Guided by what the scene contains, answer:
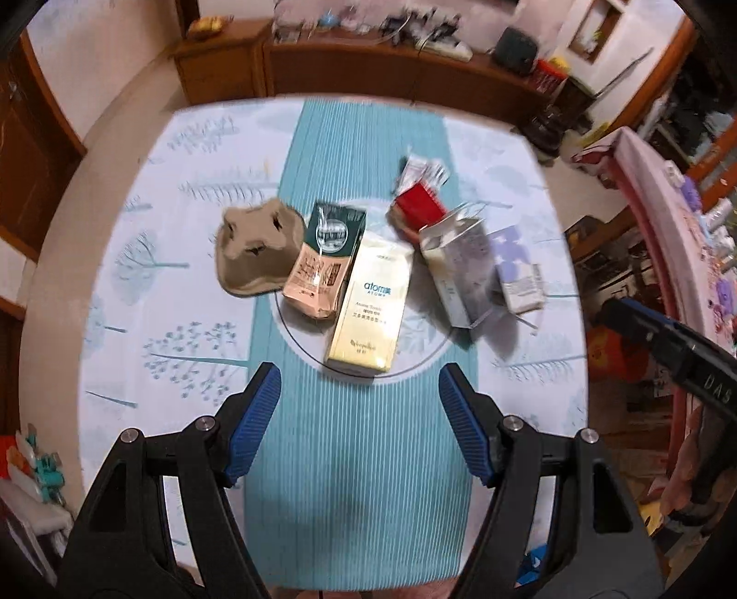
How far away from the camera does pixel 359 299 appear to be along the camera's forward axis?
9.27 inches

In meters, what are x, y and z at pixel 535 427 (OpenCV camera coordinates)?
(0.193, 0.155, 0.246)

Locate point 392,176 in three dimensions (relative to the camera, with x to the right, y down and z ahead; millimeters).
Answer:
(36, -143, 334)

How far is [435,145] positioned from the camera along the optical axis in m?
0.36

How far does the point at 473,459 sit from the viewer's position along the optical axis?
75mm

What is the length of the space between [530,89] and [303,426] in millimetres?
1884

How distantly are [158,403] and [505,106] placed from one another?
194.0cm

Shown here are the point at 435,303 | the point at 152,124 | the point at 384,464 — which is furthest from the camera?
the point at 152,124

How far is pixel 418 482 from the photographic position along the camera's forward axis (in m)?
0.22

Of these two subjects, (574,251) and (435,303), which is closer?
(435,303)

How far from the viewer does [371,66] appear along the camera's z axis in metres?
1.12

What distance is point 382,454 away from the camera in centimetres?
22.9

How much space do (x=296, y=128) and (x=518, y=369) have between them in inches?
16.71

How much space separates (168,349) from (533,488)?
30.8cm

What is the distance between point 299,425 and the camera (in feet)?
0.76

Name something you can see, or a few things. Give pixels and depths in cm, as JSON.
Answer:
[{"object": "pink pouch", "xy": [318, 281], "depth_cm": 24.5}, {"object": "cream box", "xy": [371, 306], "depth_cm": 23.5}, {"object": "desk", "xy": [152, 286], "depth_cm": 25.5}]

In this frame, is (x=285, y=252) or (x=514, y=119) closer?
(x=285, y=252)

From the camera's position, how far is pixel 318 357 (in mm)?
253
